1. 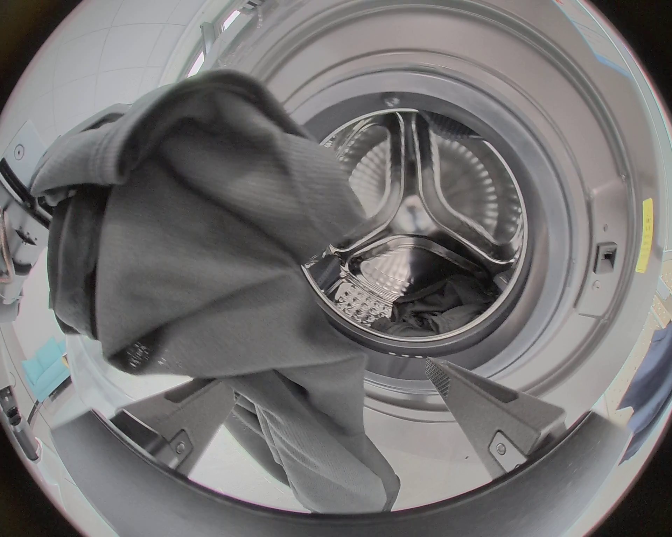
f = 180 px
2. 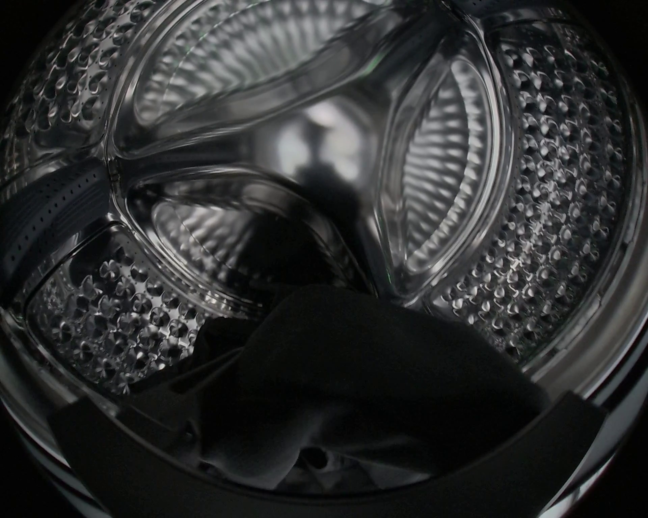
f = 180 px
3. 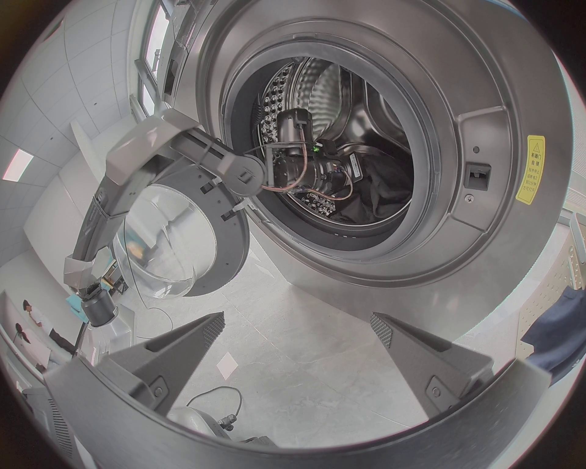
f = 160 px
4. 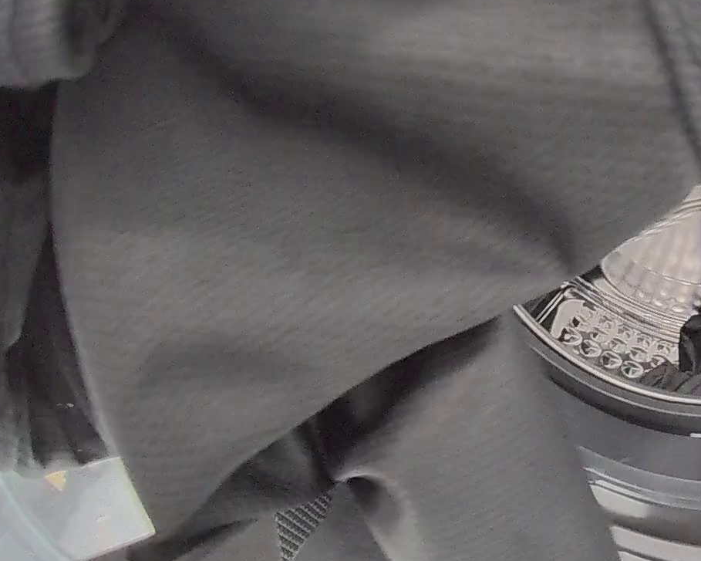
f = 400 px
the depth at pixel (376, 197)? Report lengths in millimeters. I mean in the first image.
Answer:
399
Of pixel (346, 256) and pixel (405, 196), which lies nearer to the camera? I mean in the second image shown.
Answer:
pixel (405, 196)
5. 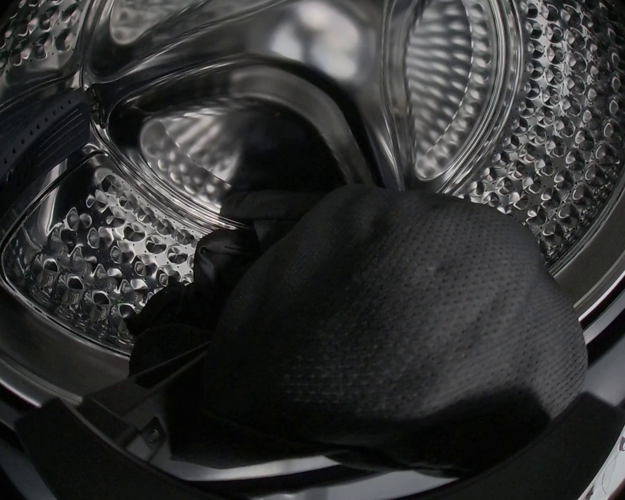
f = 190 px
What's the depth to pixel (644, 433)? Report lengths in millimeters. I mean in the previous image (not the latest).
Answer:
209
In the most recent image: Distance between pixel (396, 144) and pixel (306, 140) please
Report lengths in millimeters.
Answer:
102
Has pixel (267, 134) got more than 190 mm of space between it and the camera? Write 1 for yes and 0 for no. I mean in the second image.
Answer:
0
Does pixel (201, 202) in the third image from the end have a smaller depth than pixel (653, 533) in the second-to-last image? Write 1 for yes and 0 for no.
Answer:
0
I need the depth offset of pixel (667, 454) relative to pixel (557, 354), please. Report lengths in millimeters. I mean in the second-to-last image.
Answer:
-88
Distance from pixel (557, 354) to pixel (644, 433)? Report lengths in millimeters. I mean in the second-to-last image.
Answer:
88
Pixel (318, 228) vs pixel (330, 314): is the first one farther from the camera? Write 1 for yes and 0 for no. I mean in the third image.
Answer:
0
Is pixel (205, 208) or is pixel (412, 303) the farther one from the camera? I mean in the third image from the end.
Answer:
pixel (205, 208)
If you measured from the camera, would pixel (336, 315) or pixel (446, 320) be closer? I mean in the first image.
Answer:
pixel (446, 320)
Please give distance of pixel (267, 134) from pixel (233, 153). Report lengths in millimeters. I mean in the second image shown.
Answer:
34
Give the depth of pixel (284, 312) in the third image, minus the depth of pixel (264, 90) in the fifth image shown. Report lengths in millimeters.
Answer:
389
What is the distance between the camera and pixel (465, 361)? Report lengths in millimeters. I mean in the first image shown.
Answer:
157
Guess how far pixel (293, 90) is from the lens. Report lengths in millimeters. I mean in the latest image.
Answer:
133
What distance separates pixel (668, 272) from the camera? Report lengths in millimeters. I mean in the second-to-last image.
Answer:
362
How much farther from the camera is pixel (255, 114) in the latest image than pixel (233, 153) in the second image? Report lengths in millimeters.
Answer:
29
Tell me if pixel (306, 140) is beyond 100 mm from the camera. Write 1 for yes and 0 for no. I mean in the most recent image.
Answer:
1
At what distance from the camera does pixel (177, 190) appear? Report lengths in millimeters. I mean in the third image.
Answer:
289
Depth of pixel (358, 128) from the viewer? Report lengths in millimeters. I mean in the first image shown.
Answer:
358
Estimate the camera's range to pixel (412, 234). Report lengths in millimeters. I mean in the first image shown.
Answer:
386
